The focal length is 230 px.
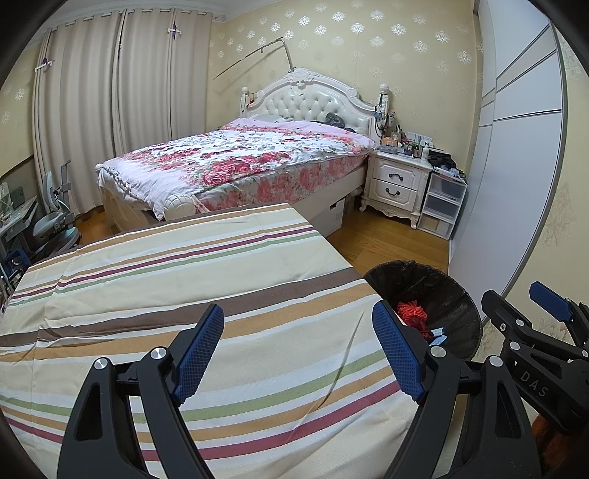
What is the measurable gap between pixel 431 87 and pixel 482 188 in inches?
49.49

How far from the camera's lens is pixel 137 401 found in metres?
0.14

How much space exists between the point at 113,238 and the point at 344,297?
1.598 ft

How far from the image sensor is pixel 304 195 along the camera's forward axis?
112.9 cm

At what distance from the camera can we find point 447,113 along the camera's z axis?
1.45m

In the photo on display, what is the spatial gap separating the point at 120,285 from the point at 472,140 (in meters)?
2.39

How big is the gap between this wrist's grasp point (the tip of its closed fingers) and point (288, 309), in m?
0.14

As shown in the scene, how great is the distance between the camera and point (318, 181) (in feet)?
3.92

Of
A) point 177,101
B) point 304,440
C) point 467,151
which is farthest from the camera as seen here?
point 177,101

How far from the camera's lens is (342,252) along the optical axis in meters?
1.46

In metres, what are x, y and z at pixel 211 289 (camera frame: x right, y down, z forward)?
(-0.117, 0.057, 0.289)

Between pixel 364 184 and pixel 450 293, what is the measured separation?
65.41 inches

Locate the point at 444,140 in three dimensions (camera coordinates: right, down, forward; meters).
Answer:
(1.364, -0.989, 1.597)

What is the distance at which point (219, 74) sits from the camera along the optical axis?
7.887 feet

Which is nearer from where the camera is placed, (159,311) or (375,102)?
(159,311)

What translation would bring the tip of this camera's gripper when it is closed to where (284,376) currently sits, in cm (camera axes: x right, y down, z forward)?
(-1.2, 9.1, 6.6)

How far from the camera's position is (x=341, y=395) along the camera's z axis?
17.7 centimetres

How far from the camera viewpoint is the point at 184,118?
8.029 ft

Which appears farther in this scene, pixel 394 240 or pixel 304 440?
pixel 394 240

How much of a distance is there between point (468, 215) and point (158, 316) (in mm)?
1668

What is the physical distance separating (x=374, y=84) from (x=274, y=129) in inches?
43.77

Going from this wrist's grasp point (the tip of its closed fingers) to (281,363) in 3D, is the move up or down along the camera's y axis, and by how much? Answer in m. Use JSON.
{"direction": "down", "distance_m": 0.083}

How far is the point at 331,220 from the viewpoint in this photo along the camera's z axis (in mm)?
1559

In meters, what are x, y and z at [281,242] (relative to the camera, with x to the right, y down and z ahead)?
(-0.028, -0.009, 0.385)

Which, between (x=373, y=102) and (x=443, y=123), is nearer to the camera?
(x=443, y=123)

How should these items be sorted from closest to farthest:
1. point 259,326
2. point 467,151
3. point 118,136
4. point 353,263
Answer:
1. point 259,326
2. point 353,263
3. point 467,151
4. point 118,136

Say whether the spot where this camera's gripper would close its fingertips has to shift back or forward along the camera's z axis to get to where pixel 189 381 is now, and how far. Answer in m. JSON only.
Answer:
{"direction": "back", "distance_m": 0.065}
